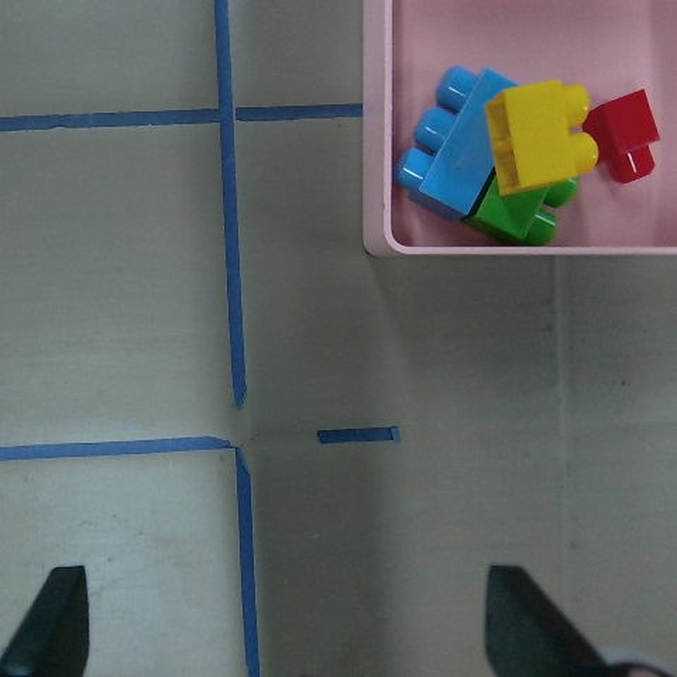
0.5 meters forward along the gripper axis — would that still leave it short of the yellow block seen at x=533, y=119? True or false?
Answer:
False
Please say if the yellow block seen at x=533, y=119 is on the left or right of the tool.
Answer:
right
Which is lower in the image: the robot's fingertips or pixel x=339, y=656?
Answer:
Pixel x=339, y=656
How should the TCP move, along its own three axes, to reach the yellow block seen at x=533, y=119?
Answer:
Right by 0.171 meters, then up by 0.169 meters, then forward by 0.266 meters
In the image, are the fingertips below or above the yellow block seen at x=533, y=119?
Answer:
Below
